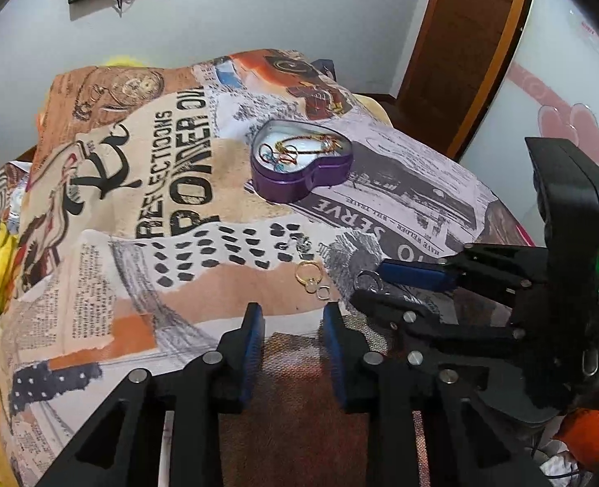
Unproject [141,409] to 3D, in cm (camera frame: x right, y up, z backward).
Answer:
(-4.4, -4.7, -4.9)

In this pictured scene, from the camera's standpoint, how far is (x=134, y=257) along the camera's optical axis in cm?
14.1

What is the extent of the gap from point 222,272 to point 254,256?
33mm

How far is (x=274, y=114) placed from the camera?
0.297 meters

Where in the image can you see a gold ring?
(308, 270)

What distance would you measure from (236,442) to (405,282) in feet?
0.479

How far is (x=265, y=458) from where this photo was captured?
8.4 centimetres

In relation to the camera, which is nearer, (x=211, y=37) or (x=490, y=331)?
(x=490, y=331)

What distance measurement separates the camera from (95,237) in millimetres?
134

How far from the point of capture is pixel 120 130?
22.9cm

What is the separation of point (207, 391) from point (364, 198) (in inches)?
8.10

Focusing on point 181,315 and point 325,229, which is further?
point 325,229

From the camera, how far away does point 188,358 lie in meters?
0.102

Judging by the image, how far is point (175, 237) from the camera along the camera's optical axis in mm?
176

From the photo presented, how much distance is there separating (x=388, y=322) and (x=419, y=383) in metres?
0.082

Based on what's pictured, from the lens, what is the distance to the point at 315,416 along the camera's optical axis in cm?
10.6

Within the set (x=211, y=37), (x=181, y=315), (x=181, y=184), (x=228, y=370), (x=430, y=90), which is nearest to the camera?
(x=228, y=370)

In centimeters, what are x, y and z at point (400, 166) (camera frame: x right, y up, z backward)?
(11.8, 9.0, -27.0)
